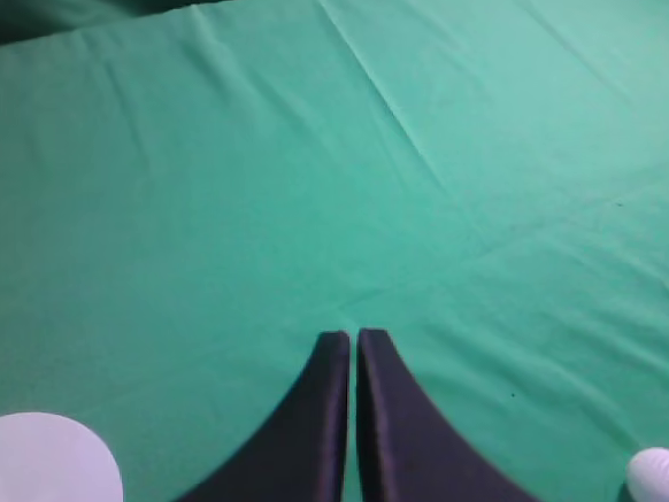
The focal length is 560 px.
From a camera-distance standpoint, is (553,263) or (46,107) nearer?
(553,263)

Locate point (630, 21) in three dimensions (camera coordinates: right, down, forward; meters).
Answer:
(0.339, -0.263, 0.635)

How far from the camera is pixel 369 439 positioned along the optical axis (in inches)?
3.66

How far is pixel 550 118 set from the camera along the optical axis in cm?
54.1

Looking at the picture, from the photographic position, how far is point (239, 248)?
0.44 meters

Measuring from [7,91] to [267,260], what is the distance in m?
0.29

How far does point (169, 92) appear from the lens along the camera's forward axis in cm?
52.4

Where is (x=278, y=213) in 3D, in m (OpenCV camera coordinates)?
(-0.046, -0.031, 0.462)

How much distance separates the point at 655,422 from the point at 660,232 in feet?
0.55

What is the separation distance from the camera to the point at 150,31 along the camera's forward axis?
56.4 cm

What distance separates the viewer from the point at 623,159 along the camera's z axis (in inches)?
20.46

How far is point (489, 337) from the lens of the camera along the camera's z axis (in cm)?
41.7

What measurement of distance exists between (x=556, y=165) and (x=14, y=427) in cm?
46.3

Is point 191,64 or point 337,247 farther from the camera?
point 191,64

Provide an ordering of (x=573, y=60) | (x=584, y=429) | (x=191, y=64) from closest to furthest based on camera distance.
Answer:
(x=584, y=429) < (x=191, y=64) < (x=573, y=60)

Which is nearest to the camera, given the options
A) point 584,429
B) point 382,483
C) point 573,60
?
point 382,483

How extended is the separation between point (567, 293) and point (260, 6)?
0.42 metres

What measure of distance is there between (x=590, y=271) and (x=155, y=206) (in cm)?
35.2

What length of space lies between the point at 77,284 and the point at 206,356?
111 mm

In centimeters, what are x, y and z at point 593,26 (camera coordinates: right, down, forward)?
(29.1, -25.2, 62.4)

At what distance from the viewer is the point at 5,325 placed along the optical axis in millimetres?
398

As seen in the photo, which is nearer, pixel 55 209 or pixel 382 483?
pixel 382 483

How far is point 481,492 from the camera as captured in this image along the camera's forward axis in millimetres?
66
